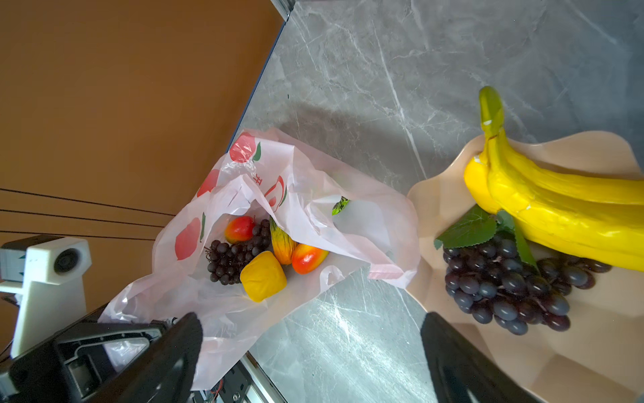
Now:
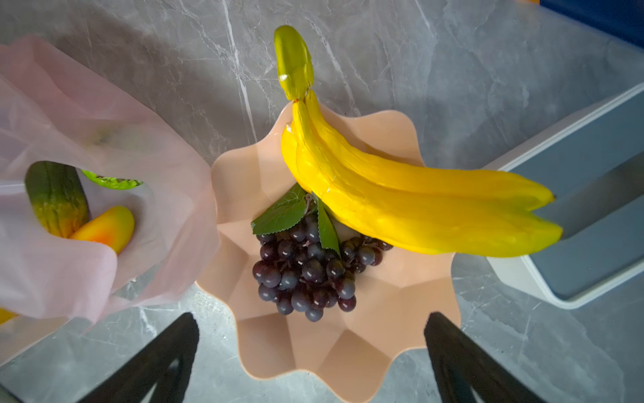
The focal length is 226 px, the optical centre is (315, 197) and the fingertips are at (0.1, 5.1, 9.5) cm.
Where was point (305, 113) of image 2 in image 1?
[499, 145]
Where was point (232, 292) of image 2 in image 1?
[426, 298]
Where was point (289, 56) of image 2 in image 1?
[491, 106]
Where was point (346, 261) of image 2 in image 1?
[547, 279]
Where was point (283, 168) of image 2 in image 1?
[464, 193]
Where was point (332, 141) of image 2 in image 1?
[523, 166]
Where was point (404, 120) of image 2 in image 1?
[611, 139]
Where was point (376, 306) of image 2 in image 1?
[595, 333]
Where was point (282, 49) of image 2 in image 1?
[487, 103]
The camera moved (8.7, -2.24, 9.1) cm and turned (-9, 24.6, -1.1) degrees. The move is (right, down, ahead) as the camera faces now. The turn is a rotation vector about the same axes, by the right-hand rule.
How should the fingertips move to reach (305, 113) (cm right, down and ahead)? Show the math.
Match in image 1: (499, 145)
Lens distortion: small
With the camera's turn undone = (499, 145) rotated by (9, -24.6, 1.1) degrees = (379, 123)
Parallax in x = 379 - 305 = 74 px
Pixels from centre = 379 - 315 = 64 px
Depth = (focal length * move right - pixels from centre * move ahead) / parallax = (226 * 8.7 - 64 * 9.1) / 74 = (1966.2 - 582.4) / 74 = 1383.8 / 74 = 18.7 cm
Right of the camera ≈ -0.8 cm
Down from the camera ≈ -6.5 cm
From the fingertips = (right, down, depth) - fingertips = (-0.8, -6.5, 18.7) - (0.1, 5.1, 9.5) = (-0.9, -11.6, 9.2) cm
Between the fingers? no
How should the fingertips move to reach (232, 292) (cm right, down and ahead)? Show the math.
Match in image 1: (426, 298)
Lens distortion: small
With the camera's turn undone = (426, 298) rotated by (9, -24.6, 1.1) degrees = (317, 251)
Parallax in x = 317 - 232 = 85 px
Pixels from centre = 317 - 315 = 2 px
Depth = (focal length * move right - pixels from centre * move ahead) / parallax = (226 * 8.7 - 2 * 9.1) / 85 = (1966.2 - 18.2) / 85 = 1948 / 85 = 22.9 cm
Right of the camera ≈ -8.3 cm
Down from the camera ≈ 9.0 cm
From the fingertips = (right, down, depth) - fingertips = (-8.3, 9.0, 22.9) - (0.1, 5.1, 9.5) = (-8.4, 3.9, 13.4) cm
Between the fingers? no
